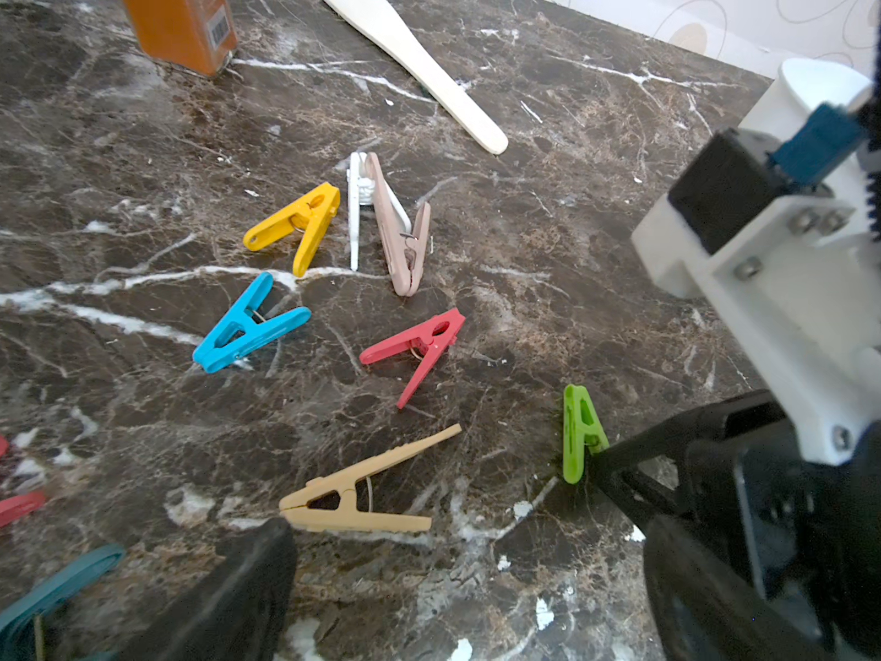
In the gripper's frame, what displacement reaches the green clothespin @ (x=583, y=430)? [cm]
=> In the end effector's own frame, reaching the green clothespin @ (x=583, y=430) takes a move of 6cm right, 4cm down and 8cm forward.
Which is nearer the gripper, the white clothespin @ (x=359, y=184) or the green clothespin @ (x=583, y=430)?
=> Given the green clothespin @ (x=583, y=430) and the white clothespin @ (x=359, y=184), the closer one to the gripper is the green clothespin.
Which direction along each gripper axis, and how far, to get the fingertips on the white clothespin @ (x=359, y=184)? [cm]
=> In the end effector's frame, the offset from the fingertips to the white clothespin @ (x=359, y=184) is 6cm left, 6cm up and 16cm forward.
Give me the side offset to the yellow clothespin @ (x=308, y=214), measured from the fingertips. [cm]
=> With respect to the gripper tips, the lateral displacement of the yellow clothespin @ (x=308, y=214) is 8cm left.
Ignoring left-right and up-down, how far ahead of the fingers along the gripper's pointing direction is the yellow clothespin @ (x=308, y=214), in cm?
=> Along where the gripper points, the separation between its tips and the yellow clothespin @ (x=308, y=214) is 14cm.
